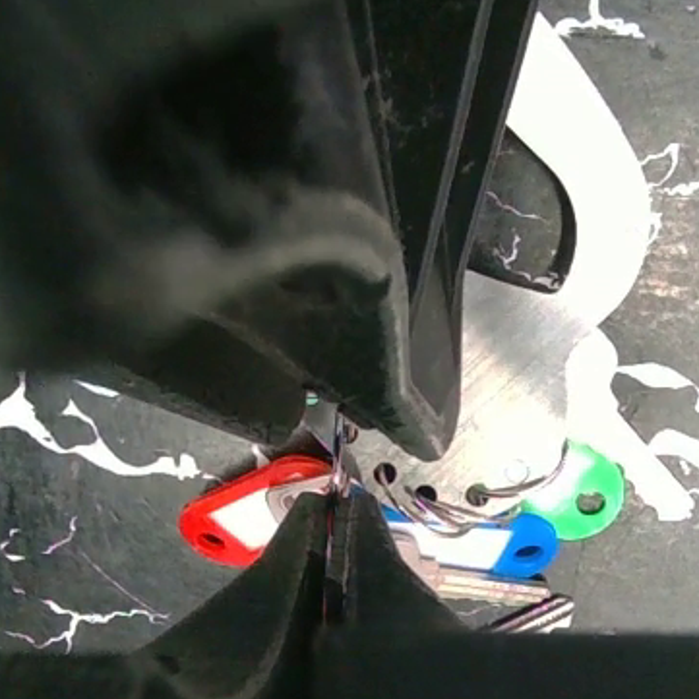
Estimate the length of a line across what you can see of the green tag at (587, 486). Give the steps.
Real span: about 1.8 cm
Edge pixels: (554, 528), (609, 461)
Apparent span = sqrt((609 - 554)^2 + (528 - 461)^2) = 87 px
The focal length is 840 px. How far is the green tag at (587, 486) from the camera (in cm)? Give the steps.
Depth = focal length * real span / apparent span = 840 * 1.8 / 87 = 17.4 cm
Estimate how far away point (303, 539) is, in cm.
11.6
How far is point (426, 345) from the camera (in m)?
0.11
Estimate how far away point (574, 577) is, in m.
0.18
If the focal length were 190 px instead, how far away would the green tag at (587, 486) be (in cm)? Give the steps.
Depth = focal length * real span / apparent span = 190 * 1.8 / 87 = 3.9 cm
